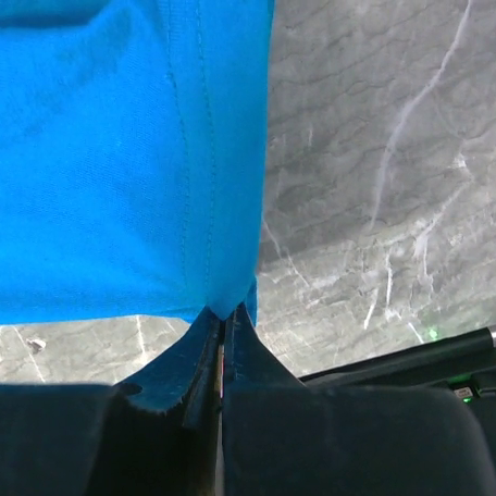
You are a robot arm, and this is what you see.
(1) Is the blue cloth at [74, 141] leftward or rightward of the gripper?
Solution: Hmm, left.
(2) How much farther forward along the gripper's pointing direction is the blue cloth than the fingertips? A rough figure will do.
Solution: Looks like 0.03 meters.
